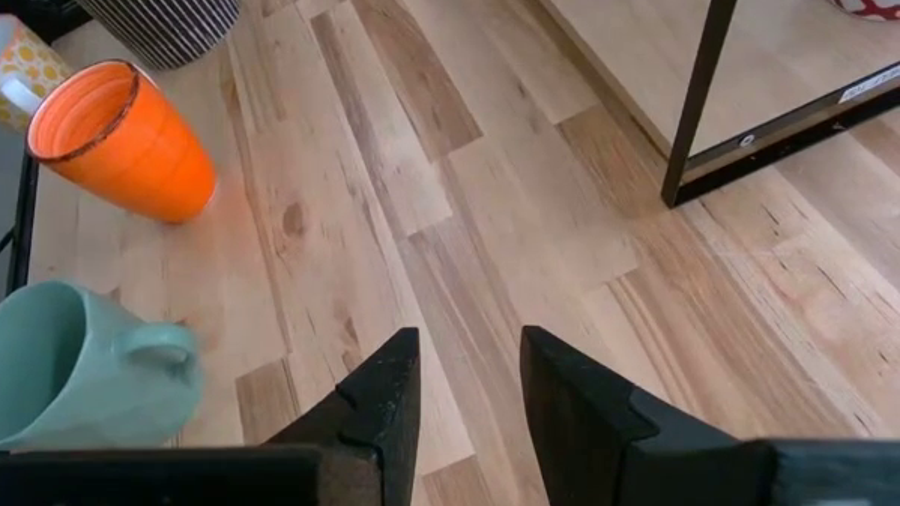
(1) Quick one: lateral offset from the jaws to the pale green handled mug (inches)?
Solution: Left 7.1 in
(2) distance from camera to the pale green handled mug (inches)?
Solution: 9.2 in
